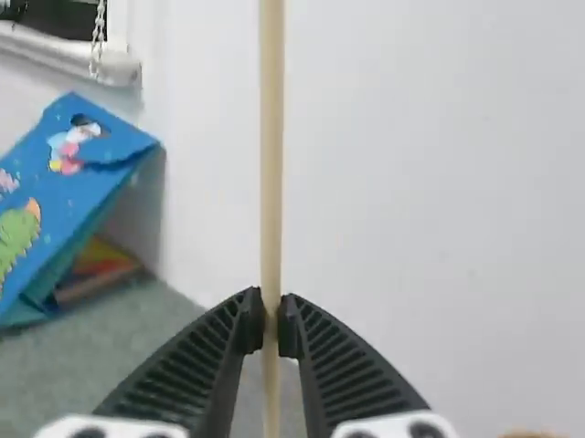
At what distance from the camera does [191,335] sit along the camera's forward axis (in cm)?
9.8

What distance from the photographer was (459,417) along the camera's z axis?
1.272 feet

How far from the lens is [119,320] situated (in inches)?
18.71

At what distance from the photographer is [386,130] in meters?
0.347

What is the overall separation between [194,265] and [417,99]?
343 mm

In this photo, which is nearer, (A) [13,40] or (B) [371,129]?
(B) [371,129]

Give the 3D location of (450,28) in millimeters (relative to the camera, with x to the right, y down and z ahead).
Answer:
(108, -139, 300)

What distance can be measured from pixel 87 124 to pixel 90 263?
0.178m

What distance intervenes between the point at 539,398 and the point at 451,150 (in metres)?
0.220

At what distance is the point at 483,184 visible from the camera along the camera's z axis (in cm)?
31.9

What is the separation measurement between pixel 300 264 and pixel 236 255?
0.089 metres

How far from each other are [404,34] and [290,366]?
346mm

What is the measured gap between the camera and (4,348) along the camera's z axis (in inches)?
16.29

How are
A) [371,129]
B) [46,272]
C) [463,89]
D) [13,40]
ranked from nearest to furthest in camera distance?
1. [463,89]
2. [371,129]
3. [46,272]
4. [13,40]

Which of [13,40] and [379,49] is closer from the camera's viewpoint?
[379,49]

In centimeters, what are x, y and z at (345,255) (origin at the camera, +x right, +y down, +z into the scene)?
(4.3, 3.6, 40.6)

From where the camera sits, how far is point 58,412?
365mm

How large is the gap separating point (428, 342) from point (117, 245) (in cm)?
43.9

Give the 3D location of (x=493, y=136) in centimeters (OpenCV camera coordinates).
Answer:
(14.1, -6.2, 30.6)

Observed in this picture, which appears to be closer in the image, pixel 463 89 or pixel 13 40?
pixel 463 89

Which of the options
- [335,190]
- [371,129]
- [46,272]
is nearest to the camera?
[371,129]

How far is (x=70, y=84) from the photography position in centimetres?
55.0

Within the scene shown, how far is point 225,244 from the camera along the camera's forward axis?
1.609 ft
